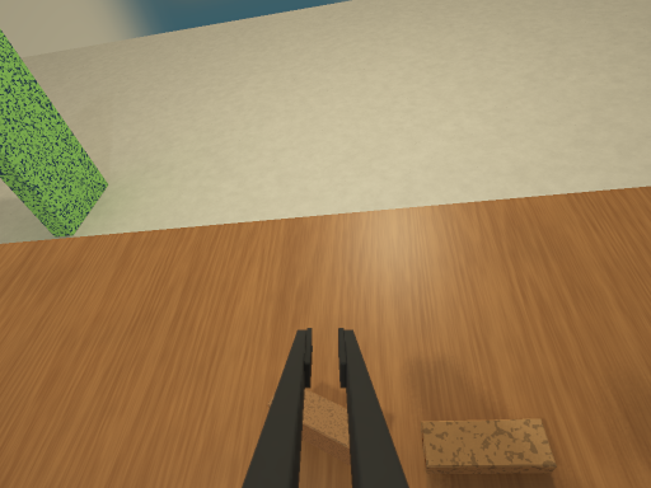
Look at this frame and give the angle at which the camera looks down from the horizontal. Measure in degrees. 45
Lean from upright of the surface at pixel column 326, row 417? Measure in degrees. 90
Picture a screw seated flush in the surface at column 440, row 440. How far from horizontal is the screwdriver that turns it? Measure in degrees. 90
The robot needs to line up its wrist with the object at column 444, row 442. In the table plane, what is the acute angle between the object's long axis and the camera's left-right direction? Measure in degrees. 2
